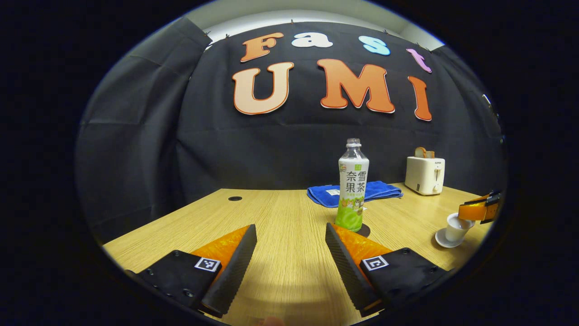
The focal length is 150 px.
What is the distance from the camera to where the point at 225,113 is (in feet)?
1.95

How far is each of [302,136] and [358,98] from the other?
33.4cm

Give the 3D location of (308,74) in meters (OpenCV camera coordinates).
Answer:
(0.084, -0.466, 0.528)

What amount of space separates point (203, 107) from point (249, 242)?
74.8 centimetres

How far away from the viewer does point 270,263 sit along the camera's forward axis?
17.7cm

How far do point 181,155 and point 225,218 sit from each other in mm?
530

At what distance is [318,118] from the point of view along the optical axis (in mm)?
560

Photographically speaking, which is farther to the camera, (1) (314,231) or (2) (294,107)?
(2) (294,107)

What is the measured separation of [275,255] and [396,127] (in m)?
0.75

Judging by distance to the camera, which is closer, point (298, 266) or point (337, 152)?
point (298, 266)

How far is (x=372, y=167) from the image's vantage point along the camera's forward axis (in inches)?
22.97

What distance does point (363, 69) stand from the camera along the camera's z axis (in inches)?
19.49

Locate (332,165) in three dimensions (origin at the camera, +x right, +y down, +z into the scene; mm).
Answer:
(179, -5, 593)

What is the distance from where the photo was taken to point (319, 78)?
1.726 feet

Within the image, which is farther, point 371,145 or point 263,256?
point 371,145

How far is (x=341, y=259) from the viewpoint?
0.278 ft

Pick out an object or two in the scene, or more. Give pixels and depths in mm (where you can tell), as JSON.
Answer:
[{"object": "teacup", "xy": [457, 226]}, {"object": "water bottle", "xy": [353, 185]}, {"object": "coaster", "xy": [363, 231], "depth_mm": 250}]

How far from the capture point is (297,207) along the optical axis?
0.43 meters
